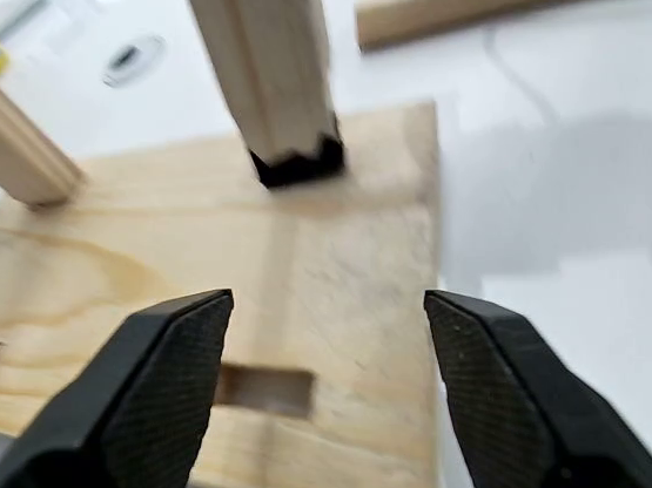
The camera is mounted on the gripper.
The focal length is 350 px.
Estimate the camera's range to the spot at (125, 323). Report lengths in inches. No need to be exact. About 3 inches
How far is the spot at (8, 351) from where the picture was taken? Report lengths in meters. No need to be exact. About 0.15 meters
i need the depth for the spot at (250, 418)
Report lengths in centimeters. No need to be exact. About 11 centimeters
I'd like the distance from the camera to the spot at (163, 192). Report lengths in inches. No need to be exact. About 7 inches
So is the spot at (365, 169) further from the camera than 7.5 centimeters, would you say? Yes
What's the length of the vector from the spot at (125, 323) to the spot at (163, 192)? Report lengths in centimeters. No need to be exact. About 13 centimeters
